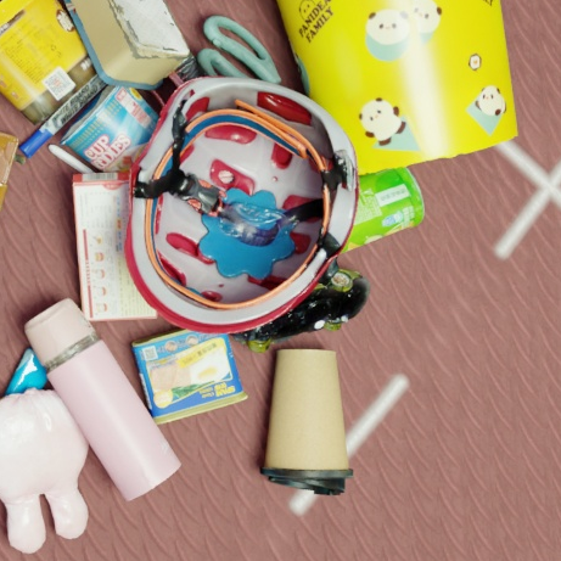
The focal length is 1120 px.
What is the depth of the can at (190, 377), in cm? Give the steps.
Edge pixels: (141, 383), (234, 358)
True size parallel to the image plane ≈ 9.8 cm
Size in pixels = √((234 − 141)² + (383 − 358)²) = 96 px
Distance = focal length × true size ÷ size in pixels = 1120 × 9.8 ÷ 96 = 114.3 cm
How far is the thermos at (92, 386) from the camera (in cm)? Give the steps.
Edge pixels: (44, 309), (156, 487)
True size parallel to the image plane ≈ 20.7 cm
Size in pixels = √((156 − 44)² + (487 − 309)²) = 210 px
Distance = focal length × true size ÷ size in pixels = 1120 × 20.7 ÷ 210 = 110.4 cm
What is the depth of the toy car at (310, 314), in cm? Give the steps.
Edge pixels: (257, 352), (363, 275)
True size parallel to the image plane ≈ 13.3 cm
Size in pixels = √((363 − 257)² + (352 − 275)²) = 131 px
Distance = focal length × true size ÷ size in pixels = 1120 × 13.3 ÷ 131 = 113.7 cm
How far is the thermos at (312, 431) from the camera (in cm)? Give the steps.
Edge pixels: (322, 349), (305, 489)
True size parallel to the image plane ≈ 14.2 cm
Size in pixels = √((322 − 305)² + (489 − 349)²) = 141 px
Distance = focal length × true size ÷ size in pixels = 1120 × 14.2 ÷ 141 = 112.8 cm
